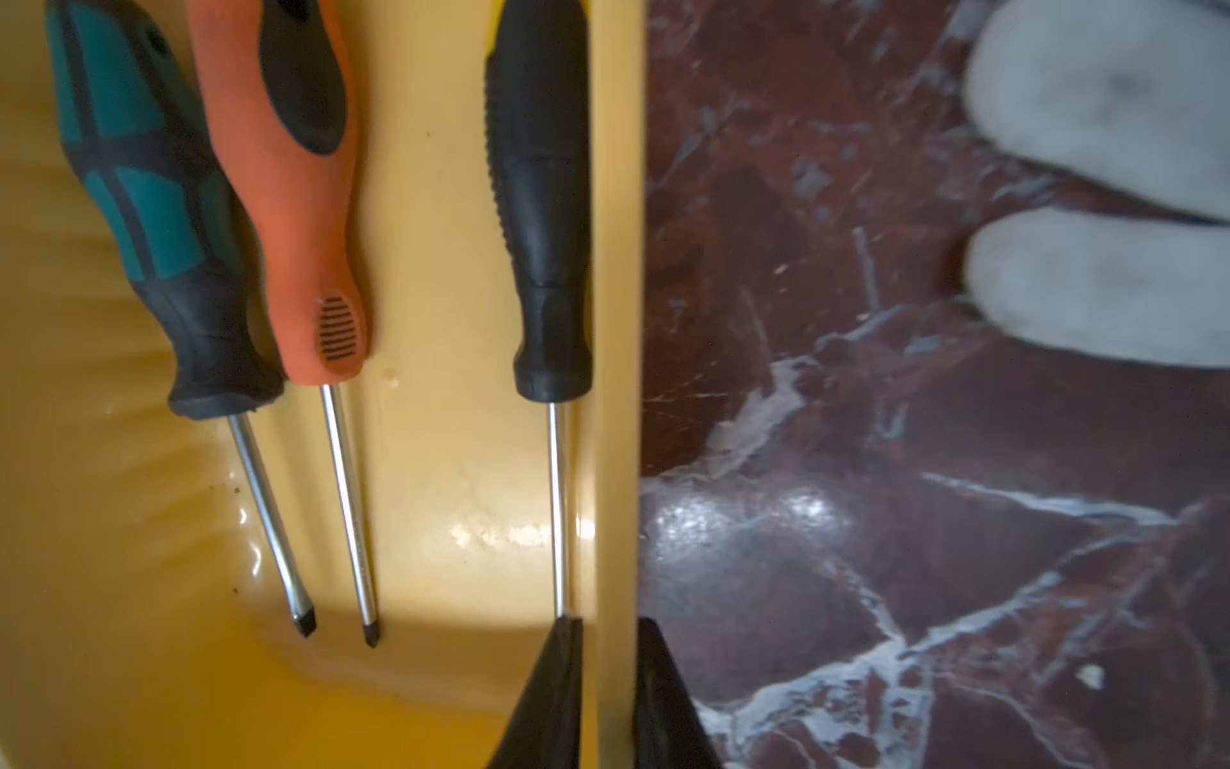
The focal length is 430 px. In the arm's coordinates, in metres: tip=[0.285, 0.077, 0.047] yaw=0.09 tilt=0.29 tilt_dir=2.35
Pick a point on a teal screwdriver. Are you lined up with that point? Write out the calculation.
Teal screwdriver: pixel (134, 140)
Where the gripper would land: (629, 525)
Error right in the picture ≈ -0.117 m
Error up in the picture ≈ 0.099 m
Picture right, in the arm's axes = (cos(yaw), sin(yaw)) = (cos(0.09), sin(0.09)) = (0.996, 0.090)
Picture up, in the arm's axes = (-sin(yaw), cos(yaw)) = (-0.090, 0.996)
Move = error right × picture right + error up × picture up = -0.117 × (0.996, 0.090) + 0.099 × (-0.090, 0.996) = (-0.125, 0.088) m
New position = tip + move = (0.285, 0.077) + (-0.125, 0.088) = (0.160, 0.165) m
Distance to move = √((-0.125)² + 0.088²) = 0.153 m
Lined up (within 0.02 m)? 0.153 ≥ 0.02, so no
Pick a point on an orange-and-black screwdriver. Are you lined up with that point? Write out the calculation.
Orange-and-black screwdriver: pixel (271, 46)
Where the gripper would land: (629, 525)
Error right in the picture ≈ -0.081 m
Error up in the picture ≈ 0.117 m
Picture right, in the arm's axes = (cos(yaw), sin(yaw)) = (cos(0.09), sin(0.09)) = (0.996, 0.090)
Picture up, in the arm's axes = (-sin(yaw), cos(yaw)) = (-0.090, 0.996)
Move = error right × picture right + error up × picture up = -0.081 × (0.996, 0.090) + 0.117 × (-0.090, 0.996) = (-0.091, 0.109) m
New position = tip + move = (0.285, 0.077) + (-0.091, 0.109) = (0.194, 0.186) m
Distance to move = √((-0.091)² + 0.109²) = 0.142 m
Lined up (within 0.02 m)? 0.142 ≥ 0.02, so no
